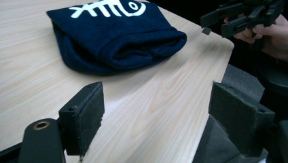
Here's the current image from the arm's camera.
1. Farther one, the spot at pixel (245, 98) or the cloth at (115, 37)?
the cloth at (115, 37)
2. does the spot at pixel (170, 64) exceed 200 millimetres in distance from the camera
yes
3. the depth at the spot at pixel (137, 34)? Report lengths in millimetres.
227 millimetres
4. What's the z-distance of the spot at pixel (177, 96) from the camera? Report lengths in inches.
8.8 inches
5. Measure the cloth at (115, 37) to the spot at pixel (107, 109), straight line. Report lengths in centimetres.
10.2 centimetres
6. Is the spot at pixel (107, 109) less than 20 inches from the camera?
yes
